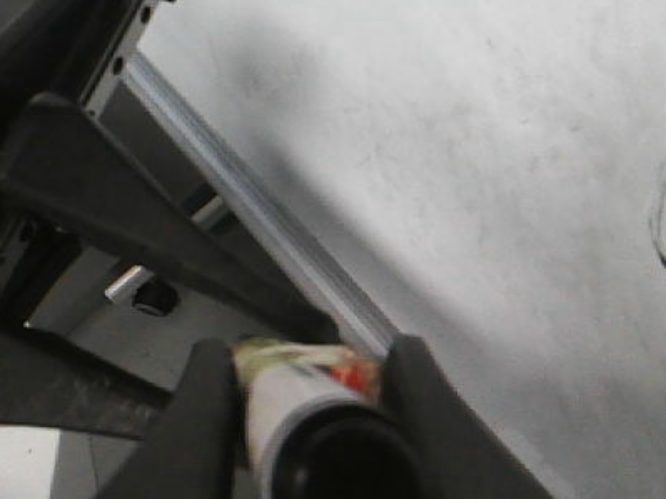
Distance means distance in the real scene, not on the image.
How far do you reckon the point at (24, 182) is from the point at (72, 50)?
~0.043 m
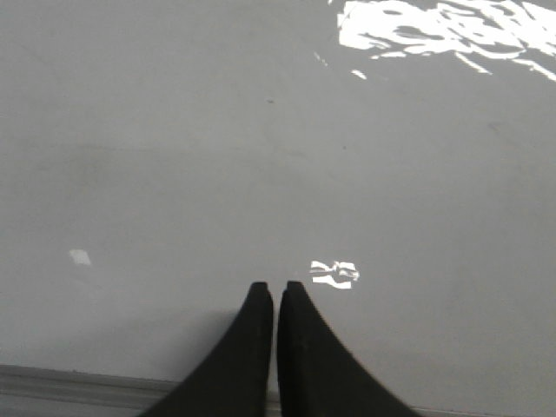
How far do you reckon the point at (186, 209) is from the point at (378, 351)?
~0.082 m
